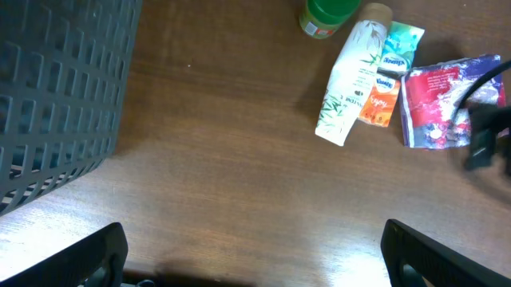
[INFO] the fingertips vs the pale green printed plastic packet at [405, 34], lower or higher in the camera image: lower
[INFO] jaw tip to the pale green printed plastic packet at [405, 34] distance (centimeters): 42.2
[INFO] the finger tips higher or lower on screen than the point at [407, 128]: lower
